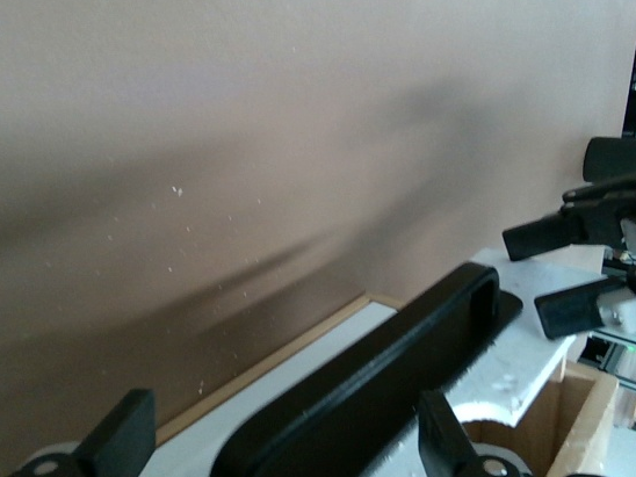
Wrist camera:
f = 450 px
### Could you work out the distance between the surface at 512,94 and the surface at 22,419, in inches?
Approximately 24.0in

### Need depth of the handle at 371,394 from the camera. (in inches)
Approximately 8.1in

